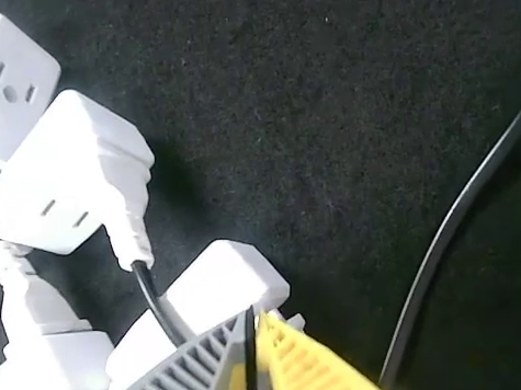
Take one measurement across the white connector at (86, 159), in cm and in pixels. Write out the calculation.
True size ~ 4.9 cm
Endpoints: (64, 254), (99, 105)
Size in pixels = sqrt((99 - 64)**2 + (254 - 105)**2) = 153 px
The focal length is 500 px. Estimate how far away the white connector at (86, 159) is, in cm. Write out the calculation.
Depth = focal length * true size / size in pixels = 500 * 4.9 / 153 = 16.0 cm
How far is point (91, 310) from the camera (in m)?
0.166
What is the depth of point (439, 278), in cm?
14.0
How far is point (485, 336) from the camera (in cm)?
13.4
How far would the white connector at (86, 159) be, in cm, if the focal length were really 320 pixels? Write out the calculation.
Depth = focal length * true size / size in pixels = 320 * 4.9 / 153 = 10.2 cm
